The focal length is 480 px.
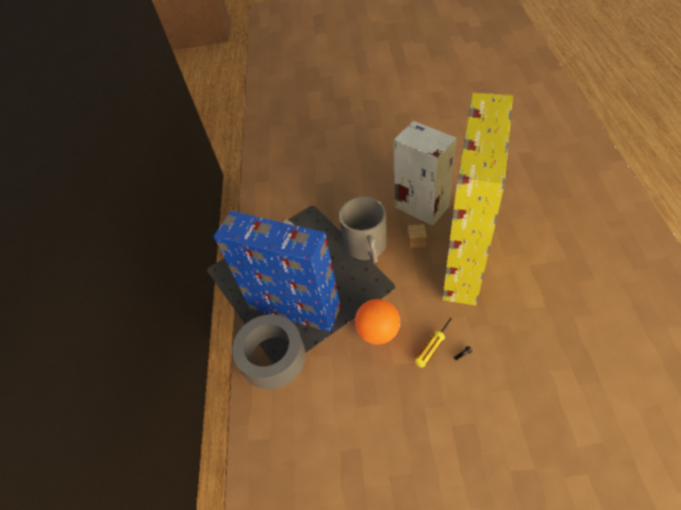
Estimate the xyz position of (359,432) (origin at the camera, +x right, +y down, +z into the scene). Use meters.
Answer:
(0.029, 0.273, 0.737)

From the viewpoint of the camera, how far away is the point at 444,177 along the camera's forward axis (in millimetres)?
889

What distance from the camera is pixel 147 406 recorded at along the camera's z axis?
1169 mm

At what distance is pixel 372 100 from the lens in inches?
48.40

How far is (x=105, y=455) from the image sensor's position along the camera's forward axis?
965 mm

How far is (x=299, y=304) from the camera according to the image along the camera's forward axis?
0.80 metres

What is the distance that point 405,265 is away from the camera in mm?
914

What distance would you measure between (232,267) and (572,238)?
0.63 metres

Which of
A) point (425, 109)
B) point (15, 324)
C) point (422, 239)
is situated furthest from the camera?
point (425, 109)

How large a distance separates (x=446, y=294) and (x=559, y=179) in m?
0.39

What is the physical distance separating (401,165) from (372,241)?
158 mm

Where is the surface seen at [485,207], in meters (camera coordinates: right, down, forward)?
(0.196, -0.064, 0.649)

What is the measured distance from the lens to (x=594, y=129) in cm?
108.2

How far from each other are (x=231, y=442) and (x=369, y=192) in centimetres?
56.4

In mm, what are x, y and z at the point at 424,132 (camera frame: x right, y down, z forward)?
(150, -220, 863)

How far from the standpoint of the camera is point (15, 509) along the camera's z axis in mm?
713

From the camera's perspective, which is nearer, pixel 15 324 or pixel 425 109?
pixel 15 324

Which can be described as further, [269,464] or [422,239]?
[422,239]

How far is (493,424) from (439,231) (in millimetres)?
382

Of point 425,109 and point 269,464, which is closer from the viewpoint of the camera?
point 269,464

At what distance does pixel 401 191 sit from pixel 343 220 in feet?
0.44

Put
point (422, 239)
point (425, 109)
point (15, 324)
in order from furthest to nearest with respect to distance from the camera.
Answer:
point (425, 109), point (422, 239), point (15, 324)

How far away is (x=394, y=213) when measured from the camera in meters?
0.99
